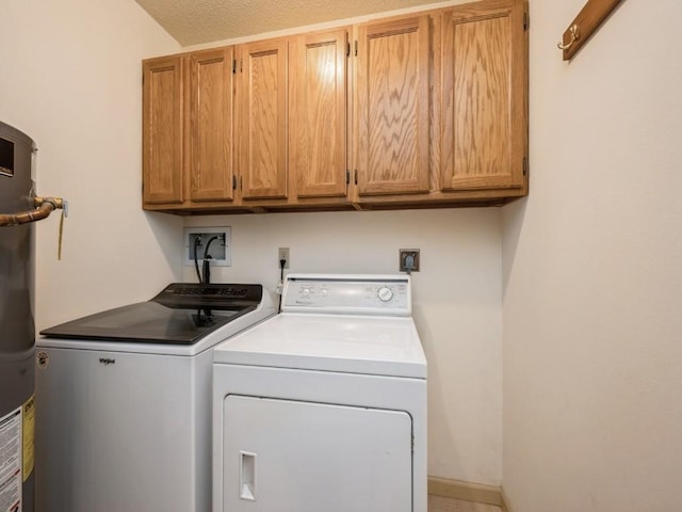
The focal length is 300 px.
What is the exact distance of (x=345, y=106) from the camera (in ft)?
4.52

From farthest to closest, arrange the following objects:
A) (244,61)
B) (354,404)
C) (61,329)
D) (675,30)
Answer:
1. (244,61)
2. (61,329)
3. (354,404)
4. (675,30)

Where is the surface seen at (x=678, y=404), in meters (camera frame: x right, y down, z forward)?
(0.60, 0.26, 0.52)

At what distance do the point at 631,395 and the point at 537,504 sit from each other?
32.2 inches

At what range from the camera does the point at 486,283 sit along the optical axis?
62.7 inches

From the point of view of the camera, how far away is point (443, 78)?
1.27m

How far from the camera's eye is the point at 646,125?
1.97 ft

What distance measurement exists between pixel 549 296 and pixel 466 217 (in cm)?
69

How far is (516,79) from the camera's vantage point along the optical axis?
1.22 m

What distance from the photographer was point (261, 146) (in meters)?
1.49

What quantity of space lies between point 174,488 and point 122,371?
42 cm

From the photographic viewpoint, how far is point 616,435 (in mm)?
685

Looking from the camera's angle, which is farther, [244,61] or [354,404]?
[244,61]

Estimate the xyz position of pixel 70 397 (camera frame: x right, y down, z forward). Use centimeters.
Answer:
(-95, 50, 104)

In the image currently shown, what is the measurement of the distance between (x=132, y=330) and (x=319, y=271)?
0.96 metres

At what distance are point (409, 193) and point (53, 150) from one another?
150 centimetres

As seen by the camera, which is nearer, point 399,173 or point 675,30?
point 675,30

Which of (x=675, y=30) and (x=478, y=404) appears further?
(x=478, y=404)

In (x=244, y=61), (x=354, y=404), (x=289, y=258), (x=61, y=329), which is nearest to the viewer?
(x=354, y=404)

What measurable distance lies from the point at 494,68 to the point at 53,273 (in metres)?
2.02

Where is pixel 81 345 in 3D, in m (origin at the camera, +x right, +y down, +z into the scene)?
(-0.91, 0.31, 1.04)

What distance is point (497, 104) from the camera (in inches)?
48.8

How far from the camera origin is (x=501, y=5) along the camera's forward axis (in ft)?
4.00
